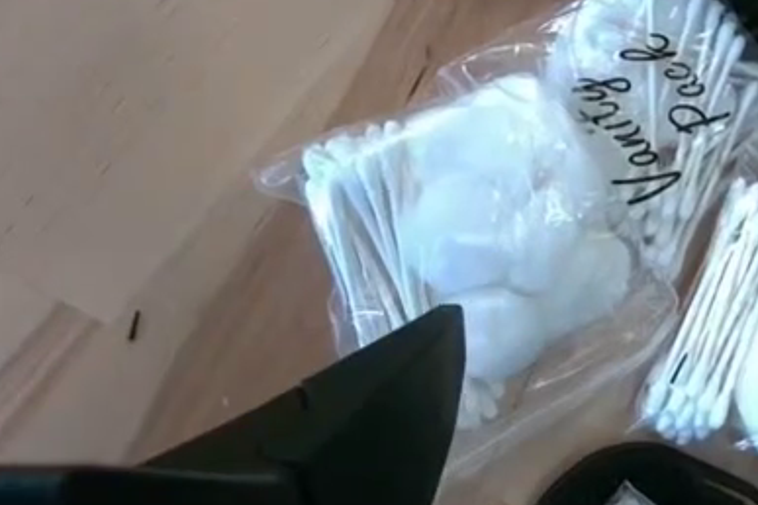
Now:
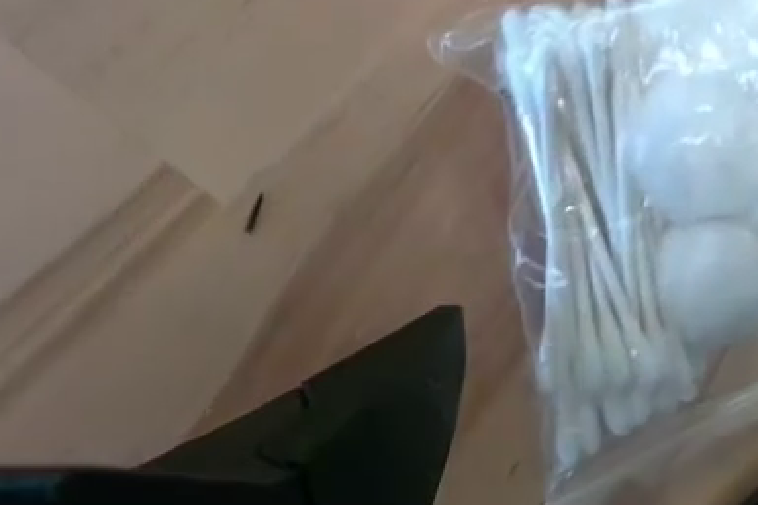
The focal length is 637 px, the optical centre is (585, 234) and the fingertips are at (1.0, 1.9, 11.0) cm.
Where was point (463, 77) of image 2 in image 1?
[284, 200]
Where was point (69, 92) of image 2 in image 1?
out of view
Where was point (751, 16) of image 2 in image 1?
[498, 125]
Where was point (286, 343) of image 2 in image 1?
[168, 421]
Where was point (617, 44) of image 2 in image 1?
[391, 166]
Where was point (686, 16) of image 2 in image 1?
[443, 136]
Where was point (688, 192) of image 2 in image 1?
[455, 271]
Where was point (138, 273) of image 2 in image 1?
[48, 385]
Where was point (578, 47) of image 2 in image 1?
[358, 176]
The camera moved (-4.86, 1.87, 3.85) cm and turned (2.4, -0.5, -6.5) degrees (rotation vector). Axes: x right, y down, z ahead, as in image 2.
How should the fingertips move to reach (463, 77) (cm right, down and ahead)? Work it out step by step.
Match in image 1: (284, 200)
Lens distortion: small
With the camera's turn undone = (284, 200) rotated by (-2.4, 0.5, 6.5) degrees = (296, 193)
Parallax in x = 296 - 463 = -167 px
Pixels from centre = 296 - 585 = -289 px
Depth = (focal length * move right - pixels from centre * move ahead) / parallax = (637 * (-4.86) - (-289) * 3.85) / (-167) = (-3095.82 - (-1112.65)) / (-167) = -1983.17 / (-167) = 11.9 cm
Right of the camera = (x - centre x) * depth / focal length = (463 - 585) * 11.9 / 637 = -2.3 cm
Down from the camera = (y - centre y) * depth / focal length = (77 - 234) * 11.9 / 637 = -2.9 cm
Offset = (right, down, depth) - fingertips = (-2.3, -2.9, 11.9) - (1.0, 1.9, 11.0) = (-3.3, -4.8, 0.9) cm
Between the fingers? no
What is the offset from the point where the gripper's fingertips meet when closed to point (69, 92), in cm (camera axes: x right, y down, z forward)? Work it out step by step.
Match in image 1: out of view, so can't triangulate
Estimated depth: about 9.4 cm
Right of the camera: about -7.8 cm
Down from the camera: about -2.1 cm
Offset = (right, down, depth) - fingertips = (-7.8, -2.1, 9.4) - (1.0, 1.9, 11.0) = (-8.8, -4.0, -1.6) cm
Between the fingers? no
